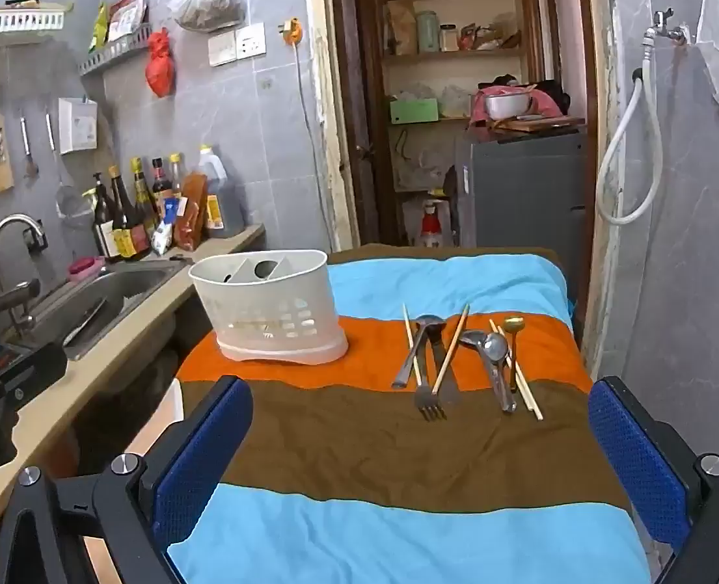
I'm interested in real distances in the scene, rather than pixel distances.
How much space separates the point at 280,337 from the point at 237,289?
80mm

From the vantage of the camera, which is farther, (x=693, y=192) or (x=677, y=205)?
(x=677, y=205)

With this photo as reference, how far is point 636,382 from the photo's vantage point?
3.176ft

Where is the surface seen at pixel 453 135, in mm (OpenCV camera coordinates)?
(496, -851, 2016)

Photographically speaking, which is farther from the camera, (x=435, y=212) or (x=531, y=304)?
(x=435, y=212)

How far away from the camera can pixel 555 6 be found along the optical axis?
4.586ft

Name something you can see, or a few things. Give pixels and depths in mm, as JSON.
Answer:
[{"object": "fork", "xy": [427, 397], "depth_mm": 408}, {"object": "hose", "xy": [636, 141], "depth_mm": 760}]

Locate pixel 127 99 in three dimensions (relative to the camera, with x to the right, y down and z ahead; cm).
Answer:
(-75.1, -57.2, 99.4)

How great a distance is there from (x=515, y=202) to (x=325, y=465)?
1.176 metres

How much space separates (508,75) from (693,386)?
71.00 inches

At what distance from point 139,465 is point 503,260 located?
2.041 ft

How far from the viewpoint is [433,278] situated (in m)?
0.624

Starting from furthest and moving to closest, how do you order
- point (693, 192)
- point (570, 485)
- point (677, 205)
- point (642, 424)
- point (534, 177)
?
point (534, 177) > point (677, 205) > point (693, 192) > point (570, 485) > point (642, 424)

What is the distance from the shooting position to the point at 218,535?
0.281 meters

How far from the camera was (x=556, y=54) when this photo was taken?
1.544m

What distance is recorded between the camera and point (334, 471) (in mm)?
336

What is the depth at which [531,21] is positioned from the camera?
1.576 meters

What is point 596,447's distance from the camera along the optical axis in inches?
11.70
